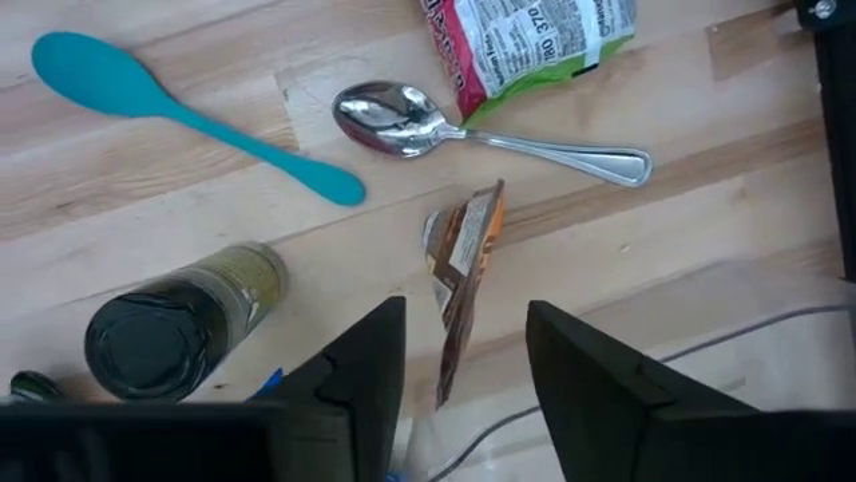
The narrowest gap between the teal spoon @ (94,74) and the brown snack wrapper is 0.038 m.
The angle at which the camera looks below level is 80 degrees.
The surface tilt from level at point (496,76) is 36 degrees.
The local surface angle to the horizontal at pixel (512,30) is 2 degrees.
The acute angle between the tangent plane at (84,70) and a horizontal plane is 20 degrees.
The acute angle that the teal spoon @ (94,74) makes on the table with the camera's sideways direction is 22 degrees.
